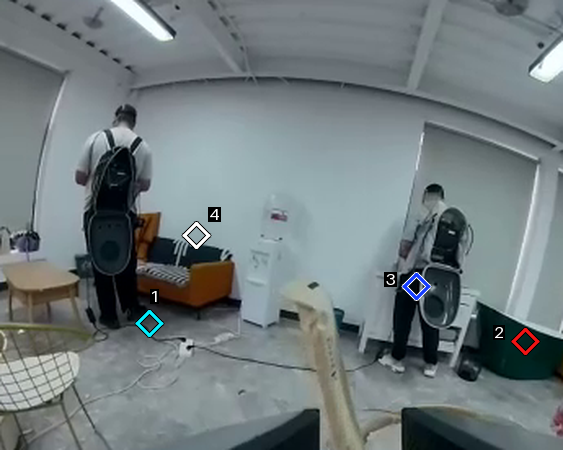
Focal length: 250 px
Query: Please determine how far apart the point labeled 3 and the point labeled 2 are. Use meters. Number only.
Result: 1.30
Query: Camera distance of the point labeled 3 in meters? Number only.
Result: 1.77
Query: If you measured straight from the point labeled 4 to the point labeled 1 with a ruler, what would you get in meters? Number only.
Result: 1.27
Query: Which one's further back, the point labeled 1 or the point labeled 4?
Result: point labeled 4
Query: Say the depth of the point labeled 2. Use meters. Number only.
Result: 1.37
